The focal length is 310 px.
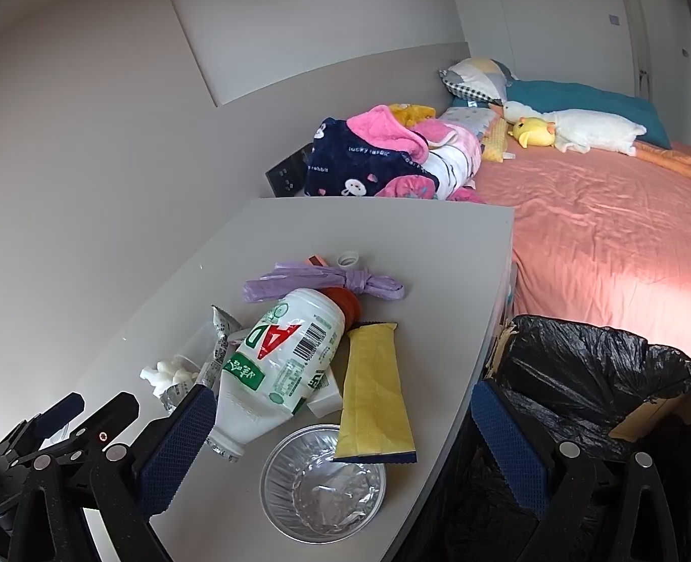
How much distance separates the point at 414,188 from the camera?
1.774 ft

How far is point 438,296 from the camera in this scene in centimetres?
29.2

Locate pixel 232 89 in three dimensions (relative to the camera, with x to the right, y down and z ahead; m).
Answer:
(-0.225, -0.390, 0.513)

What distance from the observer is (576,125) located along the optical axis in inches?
39.38

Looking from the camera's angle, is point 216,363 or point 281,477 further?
point 216,363

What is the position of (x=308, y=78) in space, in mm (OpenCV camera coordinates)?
(-94, -520, 672)

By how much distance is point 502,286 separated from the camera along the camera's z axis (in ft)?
0.966

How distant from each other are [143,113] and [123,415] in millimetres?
481

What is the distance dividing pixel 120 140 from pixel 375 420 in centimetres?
52.2

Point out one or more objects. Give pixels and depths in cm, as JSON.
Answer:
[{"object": "bin", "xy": [596, 362], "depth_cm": 29.0}]

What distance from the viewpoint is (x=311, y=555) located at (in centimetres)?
14.8

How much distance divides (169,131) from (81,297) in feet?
1.023

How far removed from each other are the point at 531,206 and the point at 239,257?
824mm

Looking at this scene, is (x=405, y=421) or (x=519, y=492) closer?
(x=519, y=492)

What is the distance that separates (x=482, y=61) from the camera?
144.5cm

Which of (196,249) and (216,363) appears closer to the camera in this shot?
(216,363)

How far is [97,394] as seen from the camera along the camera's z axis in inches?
12.77

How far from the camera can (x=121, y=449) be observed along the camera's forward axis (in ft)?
0.188
